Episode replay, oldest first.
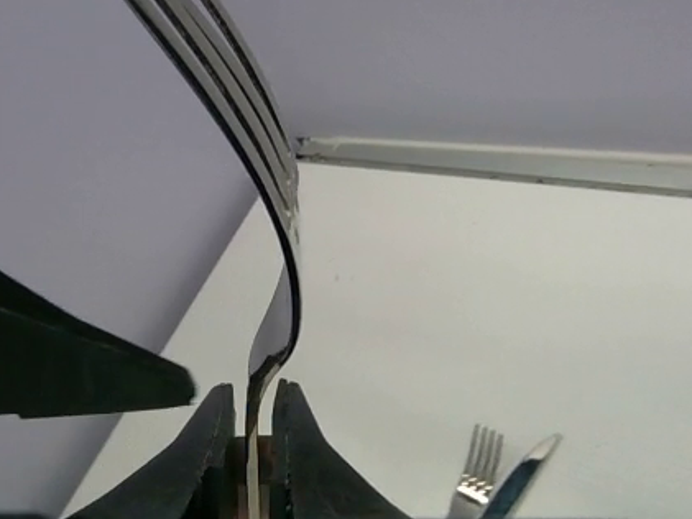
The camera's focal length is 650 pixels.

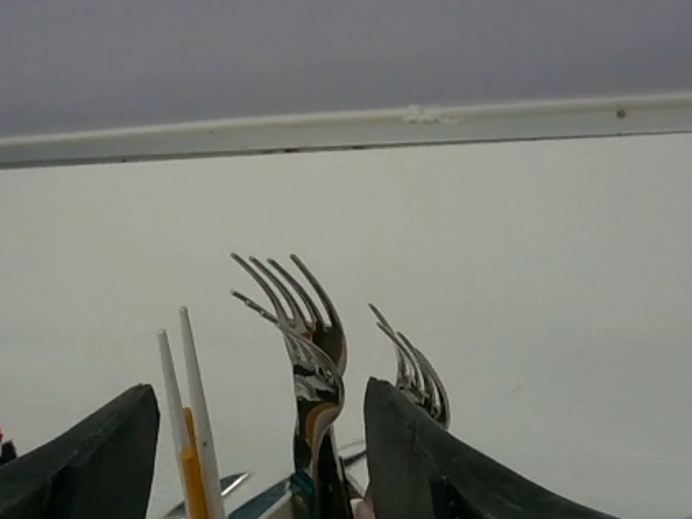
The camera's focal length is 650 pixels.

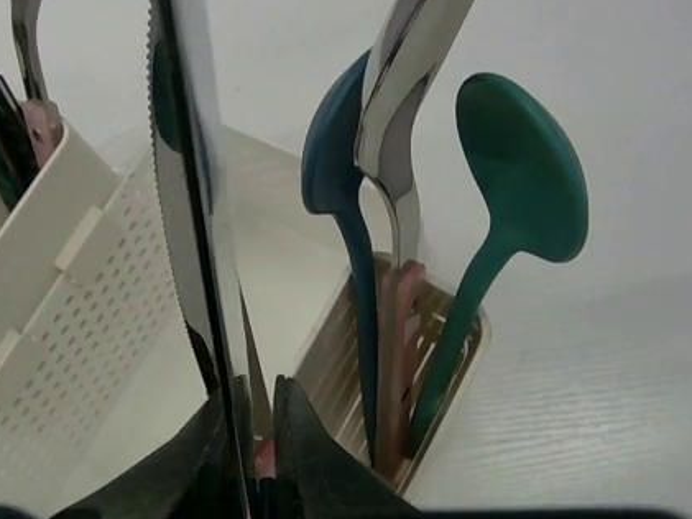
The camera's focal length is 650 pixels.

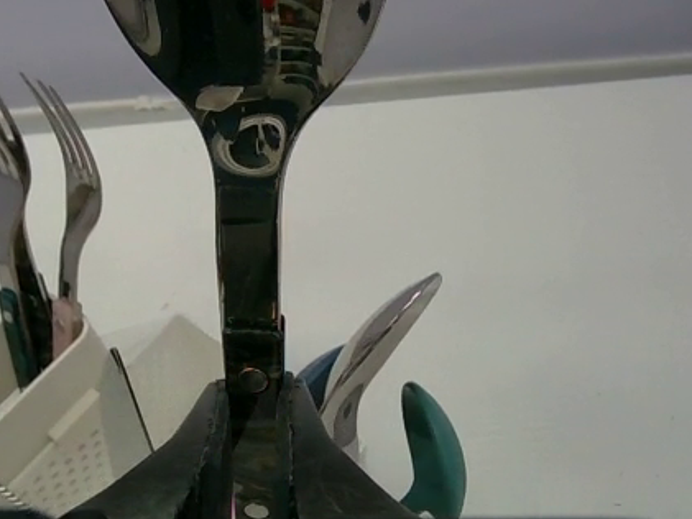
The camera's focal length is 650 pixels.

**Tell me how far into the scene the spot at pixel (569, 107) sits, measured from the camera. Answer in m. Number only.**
0.56

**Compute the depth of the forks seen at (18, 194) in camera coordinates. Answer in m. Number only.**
0.27

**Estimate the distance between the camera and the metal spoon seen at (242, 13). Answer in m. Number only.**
0.10

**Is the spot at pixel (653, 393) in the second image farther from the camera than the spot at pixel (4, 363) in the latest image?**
Yes.

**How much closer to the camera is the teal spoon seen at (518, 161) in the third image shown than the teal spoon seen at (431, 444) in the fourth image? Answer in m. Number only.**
0.04

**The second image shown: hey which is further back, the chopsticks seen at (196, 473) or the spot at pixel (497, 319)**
spot at pixel (497, 319)

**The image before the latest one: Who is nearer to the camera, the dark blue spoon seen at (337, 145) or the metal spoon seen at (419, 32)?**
metal spoon

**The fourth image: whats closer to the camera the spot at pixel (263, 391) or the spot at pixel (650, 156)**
spot at pixel (263, 391)

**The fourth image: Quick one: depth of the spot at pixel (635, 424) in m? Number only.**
0.39

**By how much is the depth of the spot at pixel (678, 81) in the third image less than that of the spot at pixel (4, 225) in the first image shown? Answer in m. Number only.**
0.24

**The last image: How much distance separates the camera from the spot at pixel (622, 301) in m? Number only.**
0.44

